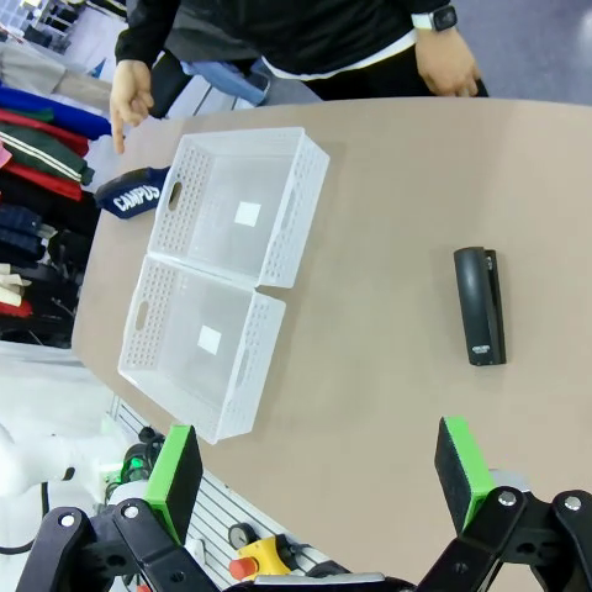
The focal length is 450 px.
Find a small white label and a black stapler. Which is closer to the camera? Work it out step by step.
Small white label: at (249, 210), depth ≈ 68.7 cm
Black stapler: at (476, 262), depth ≈ 40.6 cm
Depths: 40.6 < 68.7
Closer to the camera: black stapler
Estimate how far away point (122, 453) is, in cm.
101.4
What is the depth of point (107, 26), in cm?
421.9
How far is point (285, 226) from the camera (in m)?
0.562
